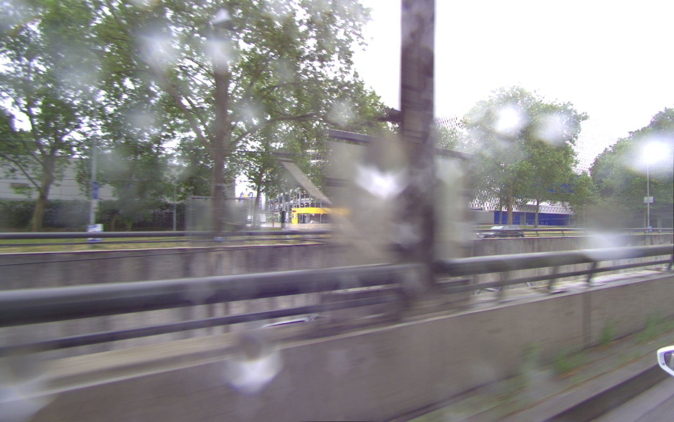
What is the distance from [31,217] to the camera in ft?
93.3

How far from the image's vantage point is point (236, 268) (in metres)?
9.52

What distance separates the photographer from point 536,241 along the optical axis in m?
17.0

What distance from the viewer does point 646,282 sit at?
178 inches

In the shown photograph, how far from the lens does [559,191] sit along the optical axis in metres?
66.7

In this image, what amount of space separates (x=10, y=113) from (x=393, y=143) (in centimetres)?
3521

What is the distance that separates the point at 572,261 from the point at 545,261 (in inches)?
99.0

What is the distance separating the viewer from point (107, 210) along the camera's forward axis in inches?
1352

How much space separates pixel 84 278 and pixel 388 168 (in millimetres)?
35119

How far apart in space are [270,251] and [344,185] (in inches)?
1225

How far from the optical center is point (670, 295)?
4.99m

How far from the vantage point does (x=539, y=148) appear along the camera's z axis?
44903 mm

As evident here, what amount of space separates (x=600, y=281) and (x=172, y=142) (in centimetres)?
3852

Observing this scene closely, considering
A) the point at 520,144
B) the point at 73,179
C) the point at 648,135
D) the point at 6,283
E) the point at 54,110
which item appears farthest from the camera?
the point at 648,135

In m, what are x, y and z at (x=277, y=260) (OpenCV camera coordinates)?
(-1.83, 1.33, 10.10)

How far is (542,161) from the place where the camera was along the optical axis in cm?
4473

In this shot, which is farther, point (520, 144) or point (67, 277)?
point (520, 144)

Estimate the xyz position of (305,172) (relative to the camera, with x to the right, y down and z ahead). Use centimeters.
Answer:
(-365, -423, 3747)

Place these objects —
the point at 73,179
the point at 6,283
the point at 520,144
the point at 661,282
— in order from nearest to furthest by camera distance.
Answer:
the point at 661,282, the point at 6,283, the point at 73,179, the point at 520,144

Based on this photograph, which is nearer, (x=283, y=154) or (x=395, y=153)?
(x=283, y=154)

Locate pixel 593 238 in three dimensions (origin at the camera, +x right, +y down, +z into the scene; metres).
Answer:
(14.68, 1.38, 19.97)

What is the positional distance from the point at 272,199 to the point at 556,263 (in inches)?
1384

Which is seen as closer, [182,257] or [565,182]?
[182,257]
